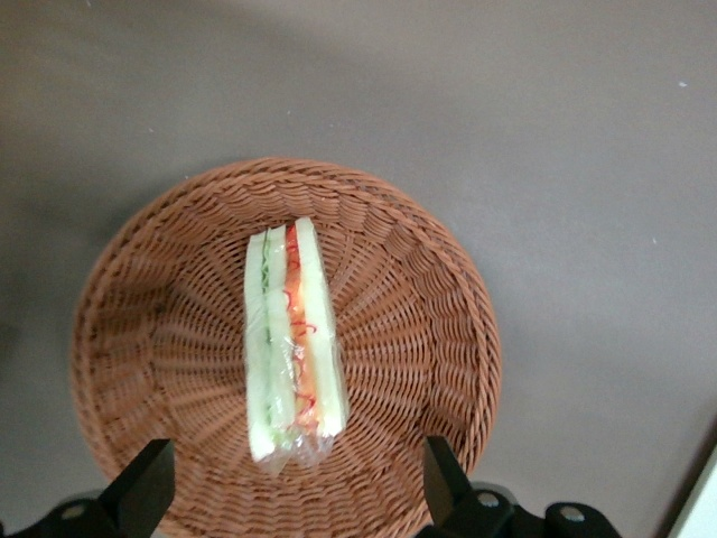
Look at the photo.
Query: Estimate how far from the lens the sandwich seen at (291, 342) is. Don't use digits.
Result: Twenty-four centimetres.
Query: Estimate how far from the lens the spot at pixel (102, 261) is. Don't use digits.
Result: Twenty-eight centimetres.
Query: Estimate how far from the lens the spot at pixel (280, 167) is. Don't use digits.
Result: Twenty-seven centimetres.
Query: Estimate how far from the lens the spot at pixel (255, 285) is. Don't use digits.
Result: Twenty-seven centimetres.
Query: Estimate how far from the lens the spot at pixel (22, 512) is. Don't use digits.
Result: Thirty-five centimetres.
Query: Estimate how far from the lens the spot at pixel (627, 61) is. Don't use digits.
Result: Thirty-three centimetres.
